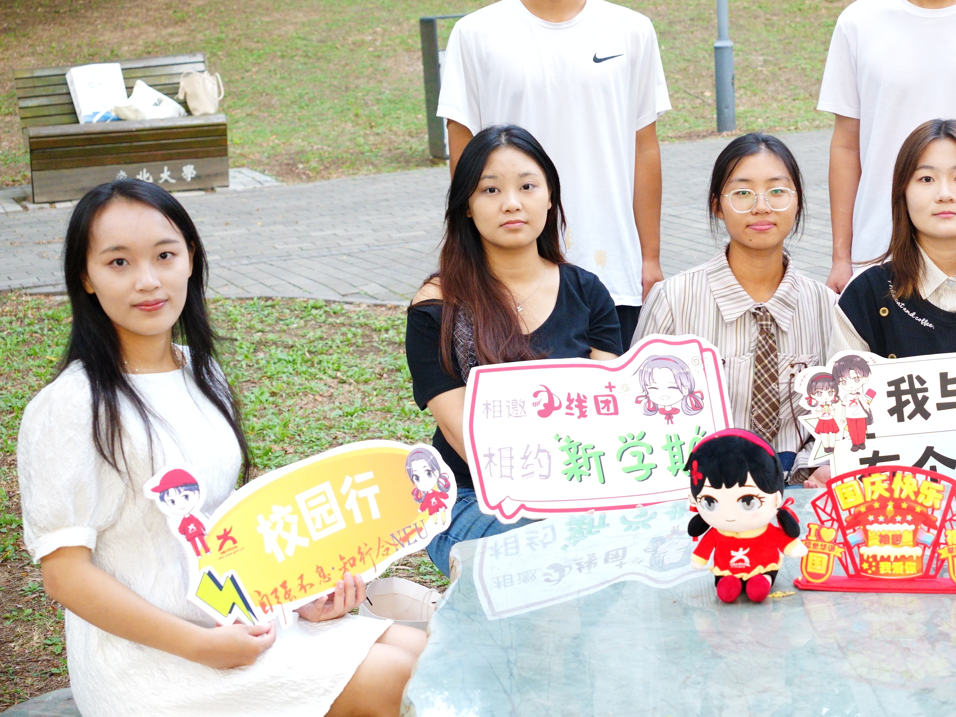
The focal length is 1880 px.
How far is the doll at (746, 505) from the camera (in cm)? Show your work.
Edges: (715, 432), (761, 601)
Actual span ≈ 25.5 cm
Apparent span = √((761 - 715)² + (601 - 432)²) = 175 px
Distance = focal length × actual span / apparent span = 1880 × 25.5 / 175 = 273.9 cm
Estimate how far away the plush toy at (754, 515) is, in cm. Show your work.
Edges: (741, 428), (752, 601)
Actual span ≈ 25.2 cm
Apparent span = √((752 - 741)² + (601 - 428)²) = 173 px
Distance = focal length × actual span / apparent span = 1880 × 25.2 / 173 = 273.8 cm
